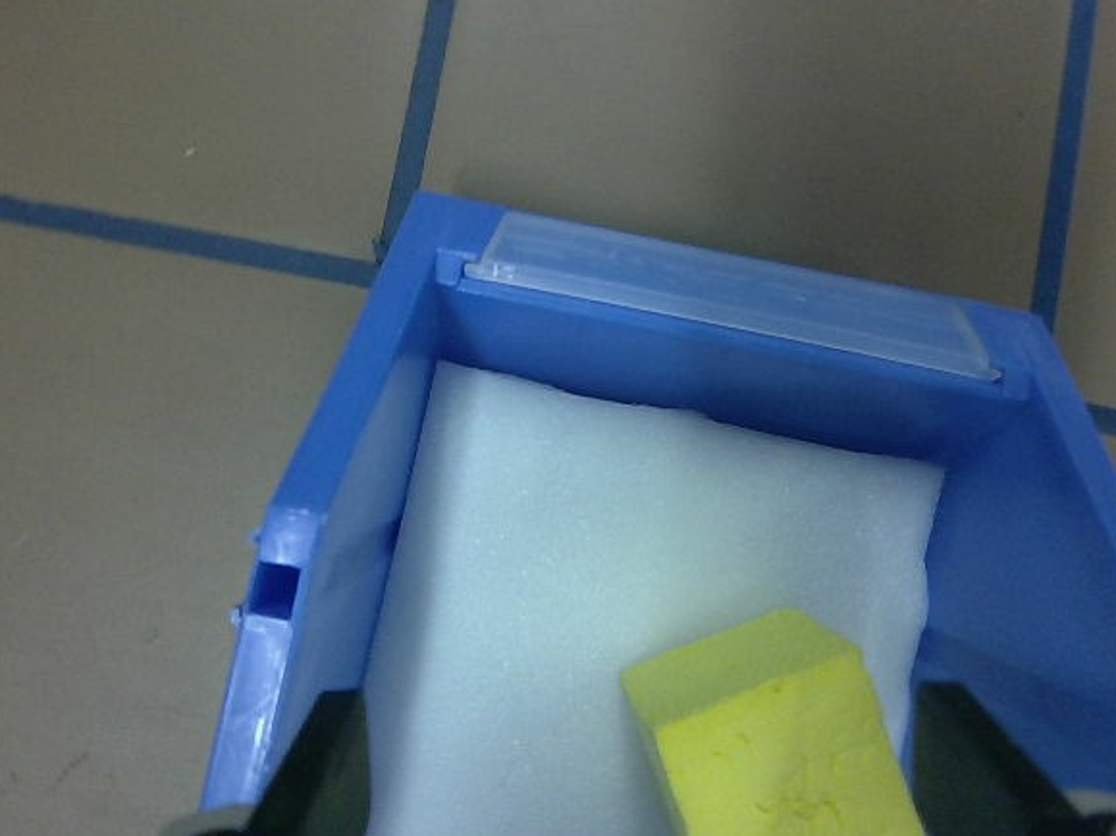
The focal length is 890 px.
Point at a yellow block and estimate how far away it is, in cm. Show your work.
Location: (771, 752)
Edges: (668, 792), (879, 718)
Size in pixels = √((879 - 668)² + (792 - 718)²) = 224 px
Real size ≈ 5.7 cm
Distance = focal length × real size / size in pixels = 890 × 5.7 / 224 = 22.6 cm
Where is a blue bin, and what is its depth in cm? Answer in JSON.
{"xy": [1053, 598], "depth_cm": 23.0}
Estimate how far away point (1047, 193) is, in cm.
33.0
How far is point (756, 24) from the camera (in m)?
0.327
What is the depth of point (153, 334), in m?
0.307
